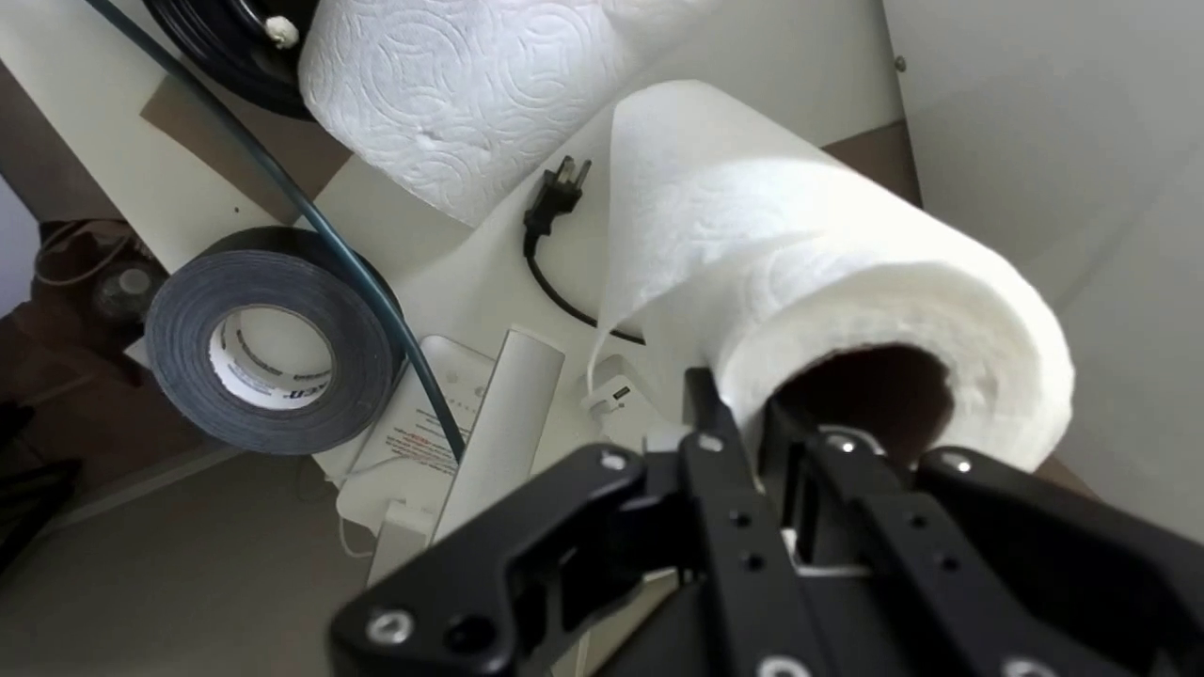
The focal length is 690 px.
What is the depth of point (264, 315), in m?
0.471
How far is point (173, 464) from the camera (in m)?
1.220
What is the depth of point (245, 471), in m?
1.072
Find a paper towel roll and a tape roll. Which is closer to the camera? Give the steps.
Paper towel roll: at (784, 266), depth ≈ 13.4 cm
Tape roll: at (277, 407), depth ≈ 46.1 cm
Depths: 13.4 < 46.1
Closer to the camera: paper towel roll
